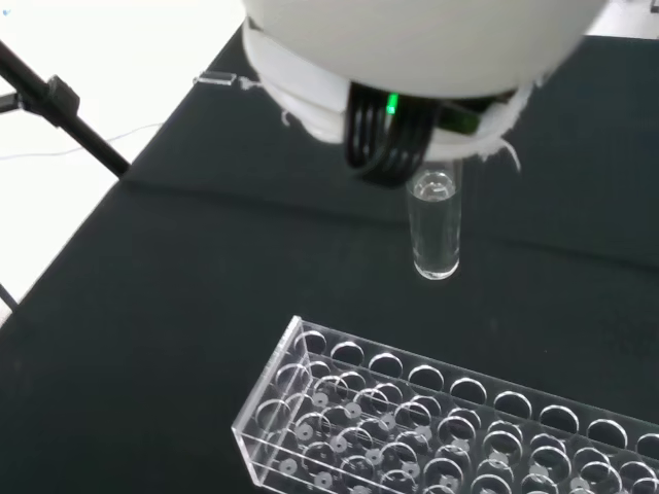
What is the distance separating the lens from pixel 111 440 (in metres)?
0.418

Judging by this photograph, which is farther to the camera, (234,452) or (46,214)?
(46,214)

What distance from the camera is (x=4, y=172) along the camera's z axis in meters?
1.806

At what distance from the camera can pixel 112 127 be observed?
177.6 centimetres

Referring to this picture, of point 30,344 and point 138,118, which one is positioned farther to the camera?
point 138,118

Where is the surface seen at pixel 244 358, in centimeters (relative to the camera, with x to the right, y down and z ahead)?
(-6.3, 8.0, 45.3)

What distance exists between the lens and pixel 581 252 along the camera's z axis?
1.620 ft

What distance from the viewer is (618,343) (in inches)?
17.23

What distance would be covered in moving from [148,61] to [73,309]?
5.421 feet

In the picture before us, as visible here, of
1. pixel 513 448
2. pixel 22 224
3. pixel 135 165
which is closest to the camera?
pixel 513 448

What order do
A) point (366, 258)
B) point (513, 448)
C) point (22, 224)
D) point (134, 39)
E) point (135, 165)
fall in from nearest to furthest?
1. point (513, 448)
2. point (366, 258)
3. point (135, 165)
4. point (22, 224)
5. point (134, 39)

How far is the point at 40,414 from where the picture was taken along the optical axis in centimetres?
43.6

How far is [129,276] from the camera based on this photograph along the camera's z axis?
0.515m

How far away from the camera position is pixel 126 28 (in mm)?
2098

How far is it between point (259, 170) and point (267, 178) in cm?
1.5

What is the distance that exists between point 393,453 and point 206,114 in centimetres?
41.4

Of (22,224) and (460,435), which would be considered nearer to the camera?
(460,435)

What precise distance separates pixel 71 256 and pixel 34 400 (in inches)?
5.35

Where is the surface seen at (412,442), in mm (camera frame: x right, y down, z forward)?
(50, 122, 395)

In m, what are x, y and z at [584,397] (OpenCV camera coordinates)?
(0.164, 0.098, 0.413)

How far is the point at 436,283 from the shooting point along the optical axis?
485 millimetres

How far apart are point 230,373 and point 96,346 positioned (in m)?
0.107

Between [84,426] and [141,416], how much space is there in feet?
0.124
